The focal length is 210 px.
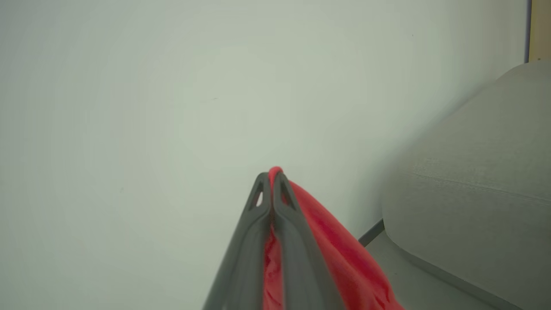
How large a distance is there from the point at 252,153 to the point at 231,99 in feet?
0.39

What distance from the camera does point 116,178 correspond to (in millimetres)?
339

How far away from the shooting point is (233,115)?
0.41 m

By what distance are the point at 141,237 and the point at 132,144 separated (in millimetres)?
170

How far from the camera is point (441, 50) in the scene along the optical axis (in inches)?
27.65

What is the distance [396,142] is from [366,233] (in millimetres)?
310

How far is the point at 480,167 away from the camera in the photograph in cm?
35.9

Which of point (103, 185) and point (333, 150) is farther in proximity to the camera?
point (333, 150)

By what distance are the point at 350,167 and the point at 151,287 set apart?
53.4 centimetres

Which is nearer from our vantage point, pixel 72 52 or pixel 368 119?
pixel 72 52

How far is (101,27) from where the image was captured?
292 mm

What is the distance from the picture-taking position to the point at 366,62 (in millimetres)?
549

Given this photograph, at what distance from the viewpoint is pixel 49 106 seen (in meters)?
0.28

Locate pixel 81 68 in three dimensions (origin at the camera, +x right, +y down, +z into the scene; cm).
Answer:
(-27.8, -11.8, 29.2)

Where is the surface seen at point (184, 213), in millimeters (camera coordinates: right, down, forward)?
(-171, 122, 399)

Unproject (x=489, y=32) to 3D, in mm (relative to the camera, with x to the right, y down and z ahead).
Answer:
(949, -520, 861)

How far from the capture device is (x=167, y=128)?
36.2 centimetres

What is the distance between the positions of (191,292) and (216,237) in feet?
0.41

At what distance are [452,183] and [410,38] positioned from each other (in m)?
0.47

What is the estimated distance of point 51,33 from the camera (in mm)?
267

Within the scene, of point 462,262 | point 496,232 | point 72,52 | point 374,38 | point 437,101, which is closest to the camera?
point 72,52

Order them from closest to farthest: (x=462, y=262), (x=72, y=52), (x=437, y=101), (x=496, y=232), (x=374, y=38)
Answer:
(x=72, y=52) < (x=496, y=232) < (x=462, y=262) < (x=374, y=38) < (x=437, y=101)

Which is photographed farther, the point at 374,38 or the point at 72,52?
the point at 374,38
